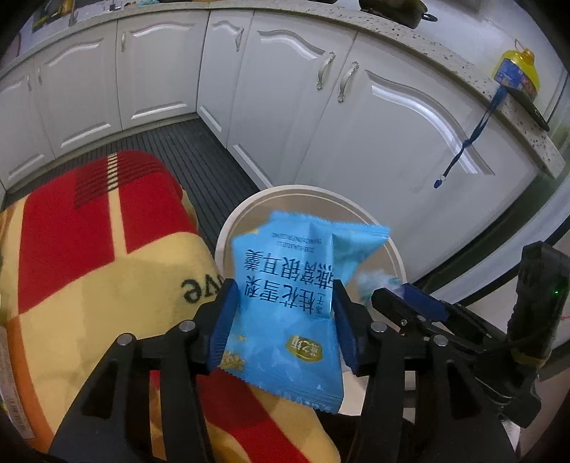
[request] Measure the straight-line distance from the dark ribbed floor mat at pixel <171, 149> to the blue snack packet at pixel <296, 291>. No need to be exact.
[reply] 1119 mm
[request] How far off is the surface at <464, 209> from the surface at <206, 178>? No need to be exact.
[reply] 913 mm
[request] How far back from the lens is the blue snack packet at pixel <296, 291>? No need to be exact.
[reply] 111 mm
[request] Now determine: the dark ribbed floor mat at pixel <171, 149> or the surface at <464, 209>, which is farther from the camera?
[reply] the dark ribbed floor mat at pixel <171, 149>
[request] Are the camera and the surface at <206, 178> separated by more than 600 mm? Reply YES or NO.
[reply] YES
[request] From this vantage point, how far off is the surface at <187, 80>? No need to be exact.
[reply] 913 mm
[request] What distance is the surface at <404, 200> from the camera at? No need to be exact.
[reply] 406 mm
